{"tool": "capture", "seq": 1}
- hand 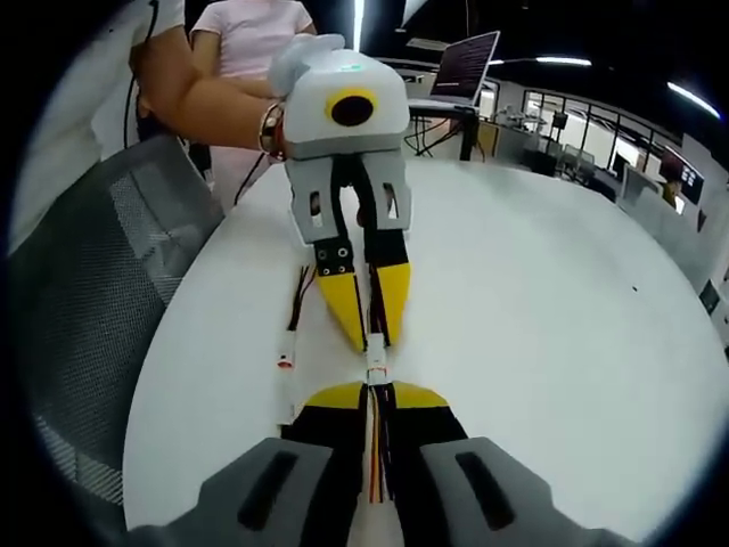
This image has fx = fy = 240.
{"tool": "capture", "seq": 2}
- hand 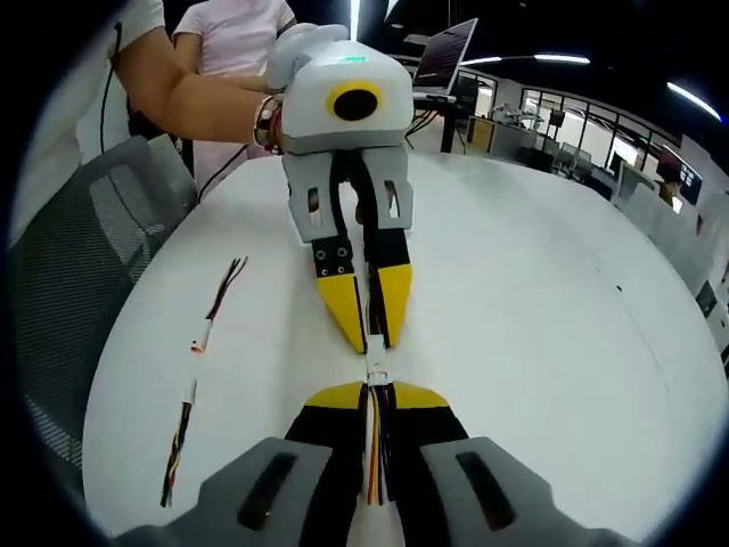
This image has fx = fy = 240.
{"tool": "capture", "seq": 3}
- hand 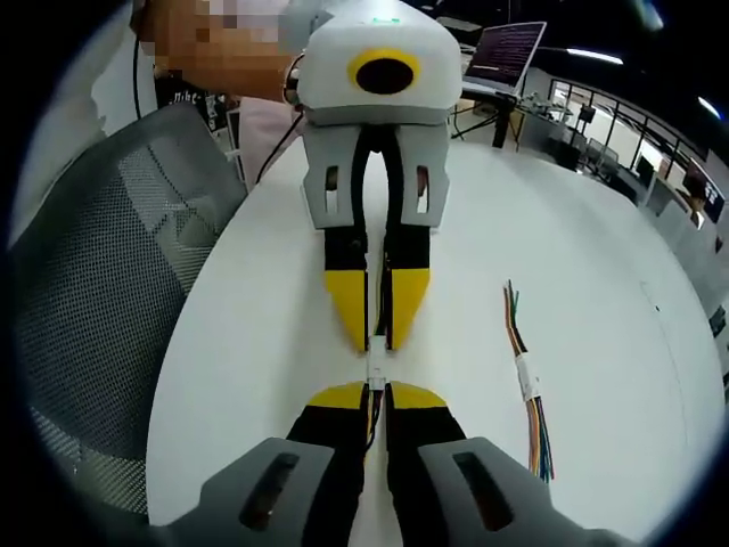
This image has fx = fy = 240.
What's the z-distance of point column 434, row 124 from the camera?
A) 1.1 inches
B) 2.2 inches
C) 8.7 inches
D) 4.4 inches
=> D
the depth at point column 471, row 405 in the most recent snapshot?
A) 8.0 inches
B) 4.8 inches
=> B
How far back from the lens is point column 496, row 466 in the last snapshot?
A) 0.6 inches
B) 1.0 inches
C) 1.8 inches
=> C
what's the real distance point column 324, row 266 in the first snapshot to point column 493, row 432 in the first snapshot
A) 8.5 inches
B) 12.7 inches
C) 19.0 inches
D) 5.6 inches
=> D
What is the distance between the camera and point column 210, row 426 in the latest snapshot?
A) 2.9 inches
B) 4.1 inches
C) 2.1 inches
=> B
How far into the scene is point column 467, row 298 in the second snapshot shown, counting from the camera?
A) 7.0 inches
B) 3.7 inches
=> A
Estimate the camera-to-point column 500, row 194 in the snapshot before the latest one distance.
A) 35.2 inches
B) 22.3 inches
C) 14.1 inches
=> C
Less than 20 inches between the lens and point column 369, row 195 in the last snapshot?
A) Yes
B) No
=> A
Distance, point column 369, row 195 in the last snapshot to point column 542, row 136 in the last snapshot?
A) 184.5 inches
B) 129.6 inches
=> A
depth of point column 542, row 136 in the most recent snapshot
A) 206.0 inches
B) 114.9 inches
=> B
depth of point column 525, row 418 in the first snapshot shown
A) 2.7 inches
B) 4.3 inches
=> B
